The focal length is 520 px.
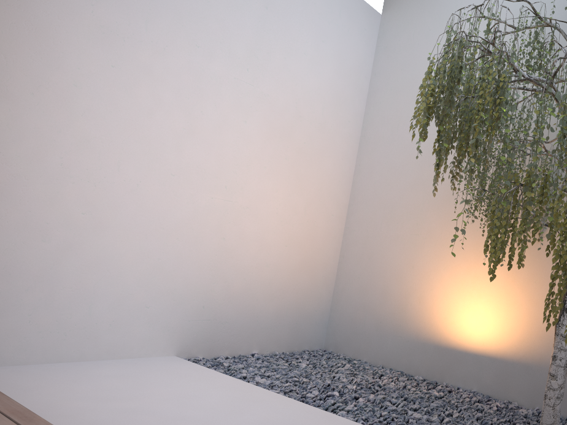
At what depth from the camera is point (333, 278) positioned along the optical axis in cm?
483

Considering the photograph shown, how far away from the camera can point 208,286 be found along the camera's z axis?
3.98 meters

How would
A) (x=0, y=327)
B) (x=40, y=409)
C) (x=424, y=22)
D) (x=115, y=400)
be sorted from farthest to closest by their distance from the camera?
(x=424, y=22) → (x=0, y=327) → (x=115, y=400) → (x=40, y=409)

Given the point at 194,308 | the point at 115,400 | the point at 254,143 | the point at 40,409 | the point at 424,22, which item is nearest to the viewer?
the point at 40,409

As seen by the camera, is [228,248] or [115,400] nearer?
[115,400]

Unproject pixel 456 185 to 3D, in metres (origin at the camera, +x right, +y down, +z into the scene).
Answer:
(1.38, -0.23, 4.07)

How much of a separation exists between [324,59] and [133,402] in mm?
3086

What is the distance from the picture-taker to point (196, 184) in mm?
3869

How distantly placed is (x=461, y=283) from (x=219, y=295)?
1832mm

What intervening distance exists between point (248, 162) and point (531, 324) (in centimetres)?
245

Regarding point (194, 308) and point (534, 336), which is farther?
point (194, 308)

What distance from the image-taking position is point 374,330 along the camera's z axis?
4417 mm

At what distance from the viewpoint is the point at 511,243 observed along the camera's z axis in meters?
2.31

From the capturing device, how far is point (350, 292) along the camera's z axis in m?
4.69

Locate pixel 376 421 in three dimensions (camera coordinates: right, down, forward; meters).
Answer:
(0.50, 1.13, 2.70)

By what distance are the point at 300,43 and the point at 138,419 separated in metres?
3.07

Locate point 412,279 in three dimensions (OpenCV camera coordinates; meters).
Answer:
(1.07, 0.56, 4.21)

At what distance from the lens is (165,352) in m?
3.79

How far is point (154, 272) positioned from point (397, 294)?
1.88 meters

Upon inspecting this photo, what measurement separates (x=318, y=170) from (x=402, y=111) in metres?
0.93

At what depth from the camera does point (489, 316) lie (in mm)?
3630

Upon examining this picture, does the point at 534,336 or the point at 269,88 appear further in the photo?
the point at 269,88

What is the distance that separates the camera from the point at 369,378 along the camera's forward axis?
373 centimetres
